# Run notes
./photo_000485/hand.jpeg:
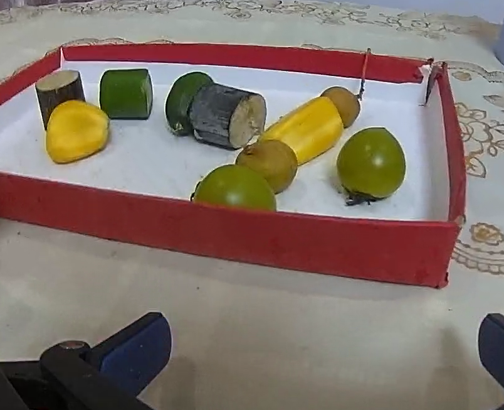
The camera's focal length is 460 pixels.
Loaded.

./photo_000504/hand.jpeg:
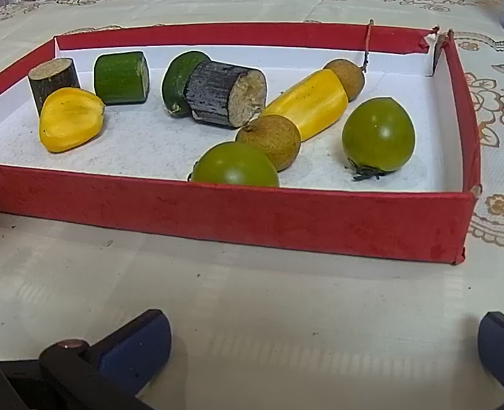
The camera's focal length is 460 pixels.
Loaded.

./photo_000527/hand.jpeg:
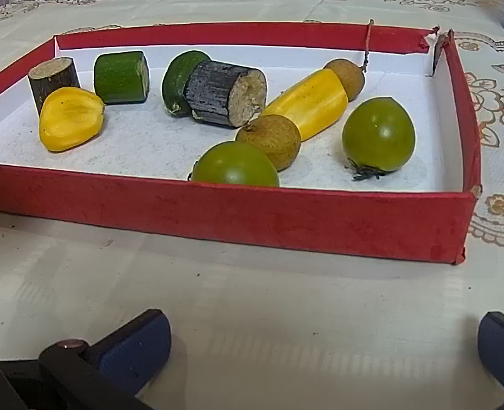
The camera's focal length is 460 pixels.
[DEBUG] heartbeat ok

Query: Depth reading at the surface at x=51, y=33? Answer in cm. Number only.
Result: 51.4
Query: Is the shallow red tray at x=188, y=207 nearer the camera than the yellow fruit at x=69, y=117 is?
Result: Yes
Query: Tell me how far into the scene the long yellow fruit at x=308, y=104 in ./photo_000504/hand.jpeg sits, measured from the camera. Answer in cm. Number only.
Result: 24.8
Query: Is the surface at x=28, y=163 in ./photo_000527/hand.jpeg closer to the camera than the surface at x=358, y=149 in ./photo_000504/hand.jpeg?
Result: No
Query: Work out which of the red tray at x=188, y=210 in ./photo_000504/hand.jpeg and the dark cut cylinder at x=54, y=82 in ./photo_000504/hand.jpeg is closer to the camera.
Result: red tray
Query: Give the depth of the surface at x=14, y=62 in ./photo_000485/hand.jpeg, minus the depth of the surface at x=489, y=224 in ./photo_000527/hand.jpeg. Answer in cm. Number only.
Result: 29.0
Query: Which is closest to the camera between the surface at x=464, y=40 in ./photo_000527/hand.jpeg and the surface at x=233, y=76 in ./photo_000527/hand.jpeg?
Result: surface at x=233, y=76 in ./photo_000527/hand.jpeg
